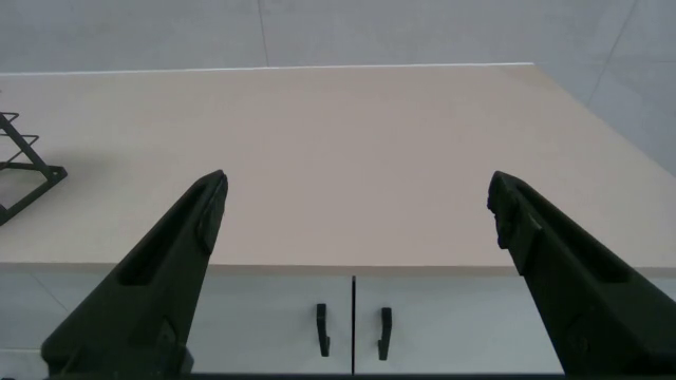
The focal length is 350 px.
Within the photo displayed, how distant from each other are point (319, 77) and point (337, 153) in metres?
0.28

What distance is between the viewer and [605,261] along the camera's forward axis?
0.256ft

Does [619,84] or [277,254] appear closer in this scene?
[277,254]

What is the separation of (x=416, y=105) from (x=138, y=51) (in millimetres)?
707

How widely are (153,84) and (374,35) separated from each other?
1.658 feet

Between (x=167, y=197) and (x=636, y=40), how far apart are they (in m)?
1.03

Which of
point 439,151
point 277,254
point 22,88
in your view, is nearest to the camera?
point 277,254

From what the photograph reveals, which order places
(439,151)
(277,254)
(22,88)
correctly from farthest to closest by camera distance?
1. (22,88)
2. (439,151)
3. (277,254)

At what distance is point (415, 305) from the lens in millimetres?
436

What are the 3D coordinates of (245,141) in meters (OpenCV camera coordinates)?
(-0.145, -0.078, 0.552)

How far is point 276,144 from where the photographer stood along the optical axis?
547mm

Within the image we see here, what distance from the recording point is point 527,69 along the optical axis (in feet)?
2.43

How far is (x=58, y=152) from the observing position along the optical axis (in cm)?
55.2

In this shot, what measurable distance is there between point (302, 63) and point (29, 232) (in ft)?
2.10

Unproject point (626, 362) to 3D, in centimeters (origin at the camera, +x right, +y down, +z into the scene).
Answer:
(5.3, 3.1, 6.2)

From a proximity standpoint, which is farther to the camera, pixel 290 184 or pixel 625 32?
pixel 625 32

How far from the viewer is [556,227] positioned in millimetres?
92

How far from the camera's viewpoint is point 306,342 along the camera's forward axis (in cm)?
51.6

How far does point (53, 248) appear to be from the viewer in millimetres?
404

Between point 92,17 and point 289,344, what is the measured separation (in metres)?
0.87

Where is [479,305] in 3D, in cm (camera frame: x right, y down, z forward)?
(17.7, 14.3, 42.8)

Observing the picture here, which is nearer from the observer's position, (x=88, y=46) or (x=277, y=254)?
(x=277, y=254)

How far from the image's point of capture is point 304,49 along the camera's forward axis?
0.84 meters
